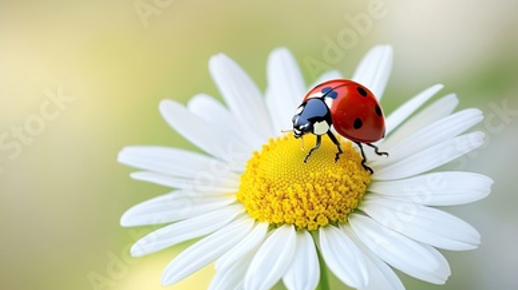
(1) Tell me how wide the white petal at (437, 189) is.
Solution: 0.003m
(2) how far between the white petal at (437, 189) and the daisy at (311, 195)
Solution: 0.013m
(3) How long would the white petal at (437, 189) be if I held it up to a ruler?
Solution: 0.013m
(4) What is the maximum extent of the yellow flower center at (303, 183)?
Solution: 0.014m
